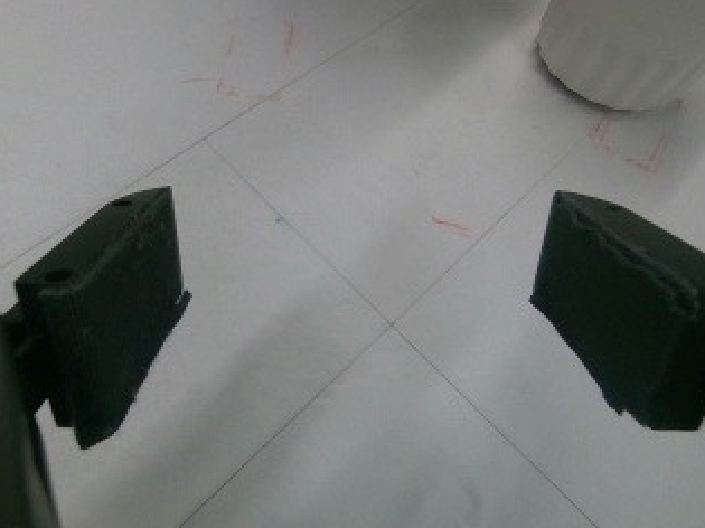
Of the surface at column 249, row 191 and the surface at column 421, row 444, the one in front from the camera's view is the surface at column 421, row 444.
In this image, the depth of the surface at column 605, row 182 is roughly 18.2 centimetres.
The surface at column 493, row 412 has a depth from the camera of 14.1 centimetres.
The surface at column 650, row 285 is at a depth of 7.3 centimetres.
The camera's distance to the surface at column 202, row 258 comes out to 15.0 centimetres.
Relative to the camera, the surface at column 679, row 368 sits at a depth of 7.1 centimetres.
